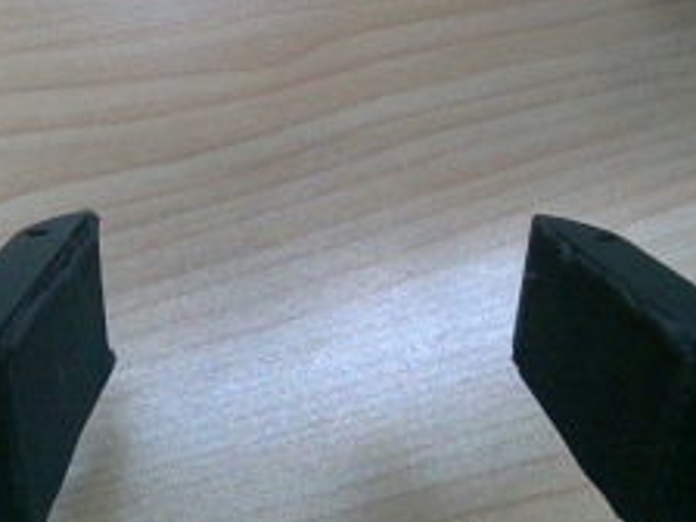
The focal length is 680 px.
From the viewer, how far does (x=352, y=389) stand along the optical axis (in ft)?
0.43

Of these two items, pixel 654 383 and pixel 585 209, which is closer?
pixel 654 383

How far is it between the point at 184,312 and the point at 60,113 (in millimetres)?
58

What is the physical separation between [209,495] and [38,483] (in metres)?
0.05

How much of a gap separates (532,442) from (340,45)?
110 mm

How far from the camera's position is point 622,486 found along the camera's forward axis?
8.5 centimetres

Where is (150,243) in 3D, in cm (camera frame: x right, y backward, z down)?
(-4.2, -13.8, -0.4)

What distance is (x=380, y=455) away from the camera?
0.414ft

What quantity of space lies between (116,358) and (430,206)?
7.9 centimetres

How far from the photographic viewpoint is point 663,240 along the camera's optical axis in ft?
0.56

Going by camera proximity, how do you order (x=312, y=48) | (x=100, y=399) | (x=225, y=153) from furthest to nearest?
(x=312, y=48) → (x=225, y=153) → (x=100, y=399)

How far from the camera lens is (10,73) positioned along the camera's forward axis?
0.15m

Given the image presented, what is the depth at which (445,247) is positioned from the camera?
15.4 cm

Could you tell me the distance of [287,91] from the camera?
6.61 inches

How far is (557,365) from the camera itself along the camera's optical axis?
9.9cm

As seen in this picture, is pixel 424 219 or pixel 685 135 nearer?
pixel 424 219

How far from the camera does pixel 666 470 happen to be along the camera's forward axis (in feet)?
0.26

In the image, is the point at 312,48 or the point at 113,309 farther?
the point at 312,48

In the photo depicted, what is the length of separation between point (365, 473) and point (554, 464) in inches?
1.47

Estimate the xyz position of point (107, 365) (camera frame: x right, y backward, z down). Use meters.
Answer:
(-0.040, -0.108, 0.017)

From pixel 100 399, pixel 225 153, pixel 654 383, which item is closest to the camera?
pixel 654 383

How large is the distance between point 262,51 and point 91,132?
0.05m

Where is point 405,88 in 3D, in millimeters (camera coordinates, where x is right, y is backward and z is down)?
(14, -177, -44)
